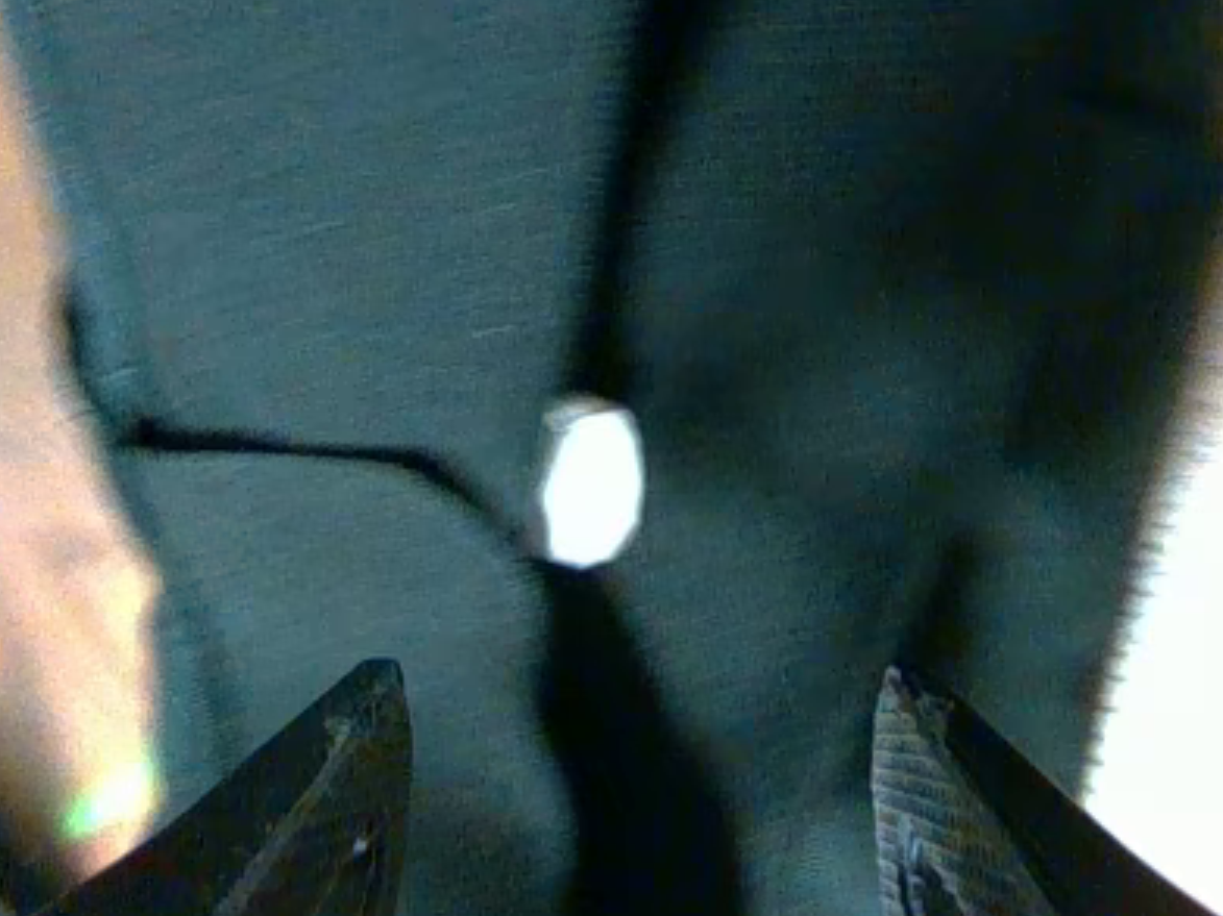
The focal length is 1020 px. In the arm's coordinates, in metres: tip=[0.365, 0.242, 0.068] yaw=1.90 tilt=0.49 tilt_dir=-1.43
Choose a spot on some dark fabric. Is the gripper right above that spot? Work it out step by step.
Dark fabric: at (989, 332)
Spot straight below the gripper: (849, 483)
Offset right in the picture ≈ 0.015 m
Offset up in the picture ≈ 0.023 m
Picture right, in the arm's axes = (cos(yaw), sin(yaw)) = (cos(1.90), sin(1.90)) = (-0.323, 0.946)
Picture up, in the arm's axes = (-sin(yaw), cos(yaw)) = (-0.946, -0.323)
Move = offset right * picture right + offset up * picture up = 0.015 * (-0.323, 0.946) + 0.023 * (-0.946, -0.323) = (-0.027, 0.007) m
Target = tip + move = (0.365, 0.242) + (-0.027, 0.007) = (0.338, 0.249) m
Distance to move = sqrt((-0.027)^2 + 0.007^2) = 0.028 m
Lined up (within 0.02 m)? 0.028 >= 0.02, so no
